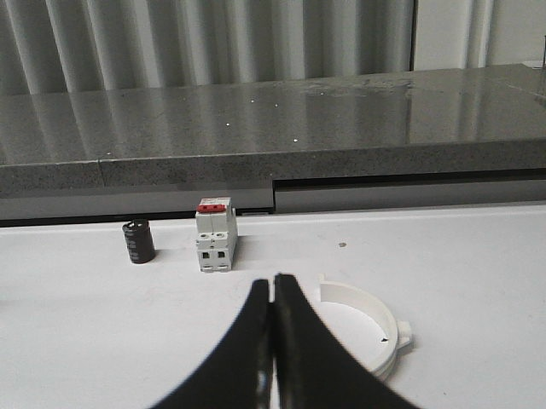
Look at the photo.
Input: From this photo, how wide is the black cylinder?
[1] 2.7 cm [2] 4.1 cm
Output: [1] 2.7 cm
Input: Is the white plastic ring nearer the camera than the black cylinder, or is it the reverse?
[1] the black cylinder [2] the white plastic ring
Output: [2] the white plastic ring
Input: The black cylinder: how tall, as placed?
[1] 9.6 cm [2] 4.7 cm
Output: [2] 4.7 cm
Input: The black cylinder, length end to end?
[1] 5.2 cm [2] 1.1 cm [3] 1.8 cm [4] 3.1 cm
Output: [1] 5.2 cm
